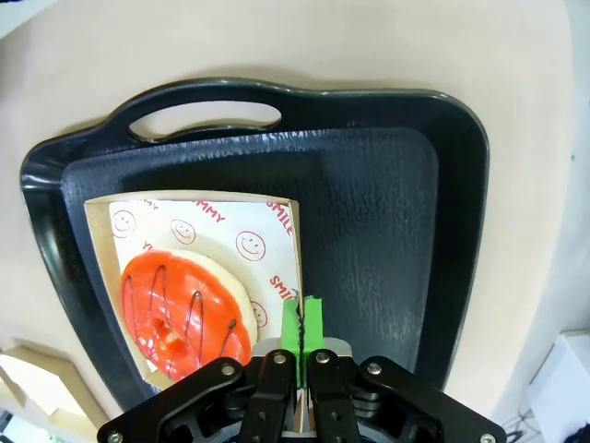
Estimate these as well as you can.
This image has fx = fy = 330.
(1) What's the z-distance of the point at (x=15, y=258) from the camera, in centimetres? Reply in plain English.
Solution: Relative to the camera, the point at (x=15, y=258) sits at a depth of 24.2 cm.
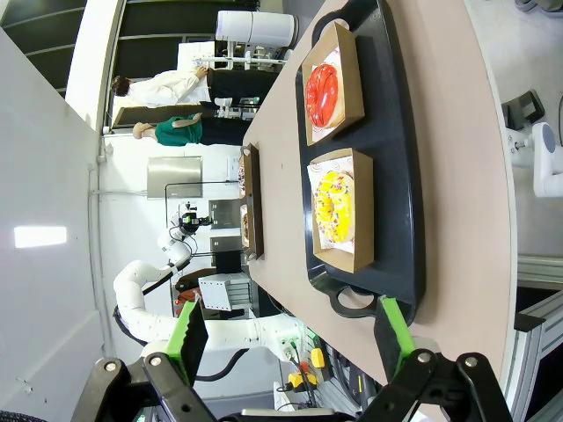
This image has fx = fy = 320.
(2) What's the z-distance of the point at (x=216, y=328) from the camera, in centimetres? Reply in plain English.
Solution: Relative to the camera, the point at (x=216, y=328) sits at a depth of 109.8 cm.
